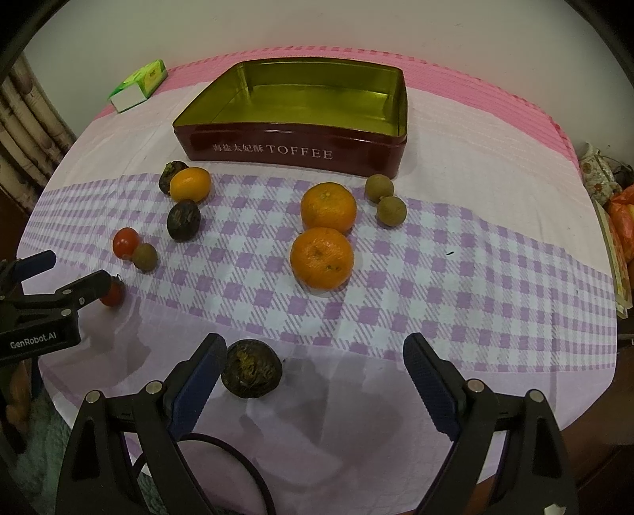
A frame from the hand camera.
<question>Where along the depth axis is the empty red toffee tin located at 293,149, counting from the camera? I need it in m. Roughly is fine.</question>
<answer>0.20</answer>
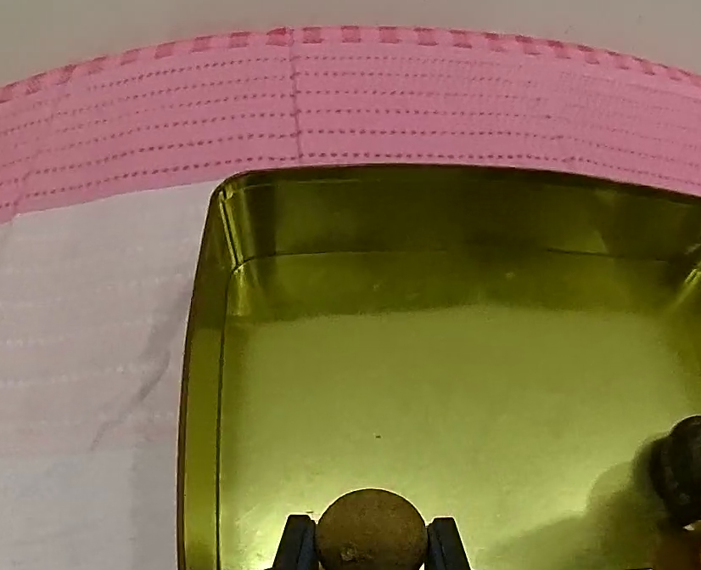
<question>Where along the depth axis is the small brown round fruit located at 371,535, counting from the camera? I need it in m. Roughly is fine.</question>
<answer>0.10</answer>
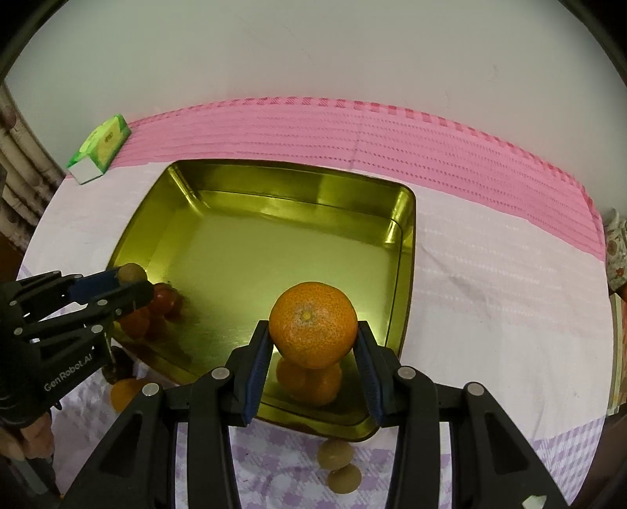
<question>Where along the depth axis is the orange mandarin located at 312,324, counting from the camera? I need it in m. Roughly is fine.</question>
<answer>0.10</answer>
